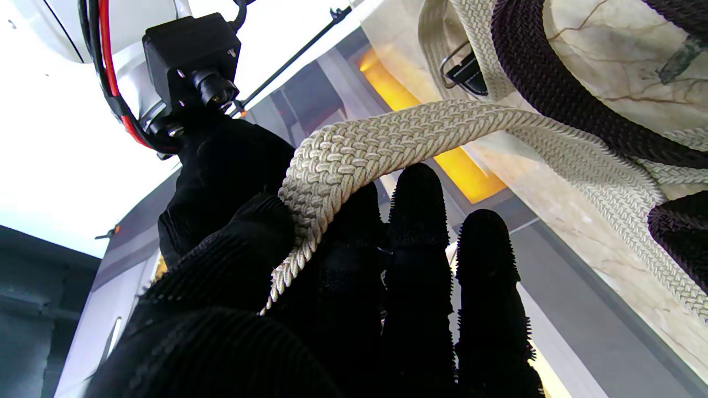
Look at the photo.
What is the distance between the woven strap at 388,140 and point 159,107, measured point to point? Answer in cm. 14.0
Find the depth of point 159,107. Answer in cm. 16.9
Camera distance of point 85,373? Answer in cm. 71.2
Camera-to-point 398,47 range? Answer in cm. 58.7
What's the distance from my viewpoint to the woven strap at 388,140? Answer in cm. 10.4
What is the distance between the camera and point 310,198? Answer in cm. 10.2
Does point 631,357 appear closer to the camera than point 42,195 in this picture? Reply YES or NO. YES
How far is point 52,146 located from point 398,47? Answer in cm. 125.6
